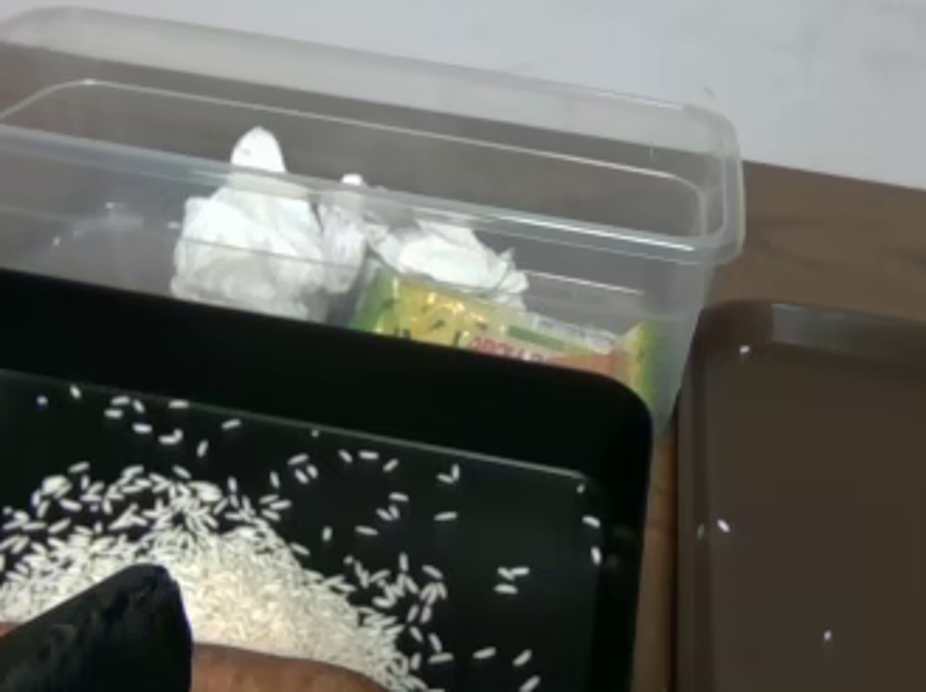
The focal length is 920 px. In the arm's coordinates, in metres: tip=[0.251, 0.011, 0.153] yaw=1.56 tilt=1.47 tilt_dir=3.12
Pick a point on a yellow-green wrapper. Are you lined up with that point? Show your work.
Yellow-green wrapper: pixel (454, 310)
Where the gripper would land if it went straight down: below the image
Offset right in the image ≈ -0.036 m
Offset up in the image ≈ 0.209 m
Image right, in the arm's axes = (cos(yaw), sin(yaw)) = (cos(1.56), sin(1.56)) = (0.011, 1.000)
Image up, in the arm's axes = (-sin(yaw), cos(yaw)) = (-1.000, 0.011)
Move = offset right * image right + offset up * image up = -0.036 * (0.011, 1.000) + 0.209 * (-1.000, 0.011) = (-0.209, -0.034) m
Goal = tip + move = (0.251, 0.011) + (-0.209, -0.034) = (0.042, -0.023) m
Distance to move = sqrt((-0.209)^2 + (-0.034)^2) = 0.212 m
Lined up (within 0.02 m)? 0.212 >= 0.02, so no
